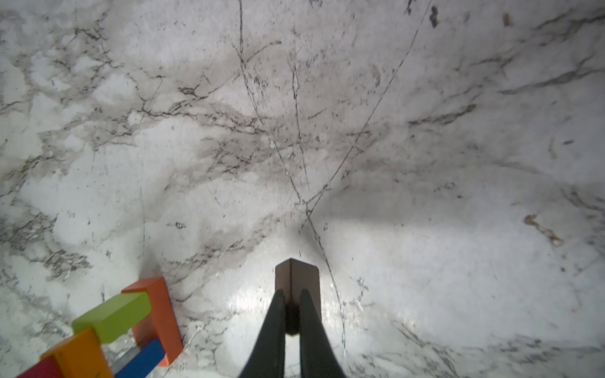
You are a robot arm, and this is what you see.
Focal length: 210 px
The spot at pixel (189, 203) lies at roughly 15.7 centimetres from the camera.
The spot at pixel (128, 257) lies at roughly 17.9 centimetres from the camera.
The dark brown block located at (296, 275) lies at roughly 9.6 centimetres from the camera.
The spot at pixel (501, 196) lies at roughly 10.5 centimetres from the camera.
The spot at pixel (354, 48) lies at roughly 11.6 centimetres from the camera.
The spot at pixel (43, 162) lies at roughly 19.7 centimetres from the camera.
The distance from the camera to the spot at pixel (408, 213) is 11.7 centimetres.
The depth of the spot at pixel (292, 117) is 12.9 centimetres.
